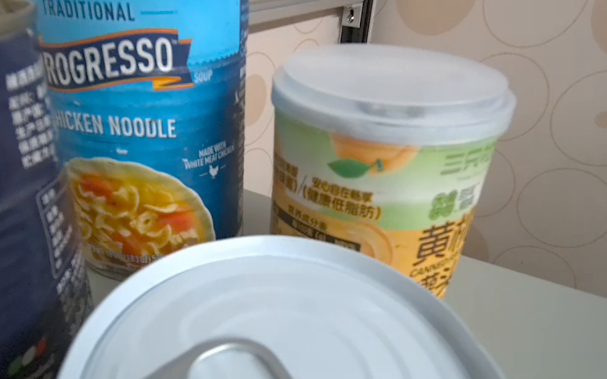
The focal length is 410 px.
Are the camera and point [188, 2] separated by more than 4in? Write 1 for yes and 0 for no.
1
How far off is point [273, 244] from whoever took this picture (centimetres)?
9.8
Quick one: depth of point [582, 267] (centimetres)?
60.0
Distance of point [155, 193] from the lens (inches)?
6.0
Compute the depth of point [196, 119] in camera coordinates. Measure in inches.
5.8
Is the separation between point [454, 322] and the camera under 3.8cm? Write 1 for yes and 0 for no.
0
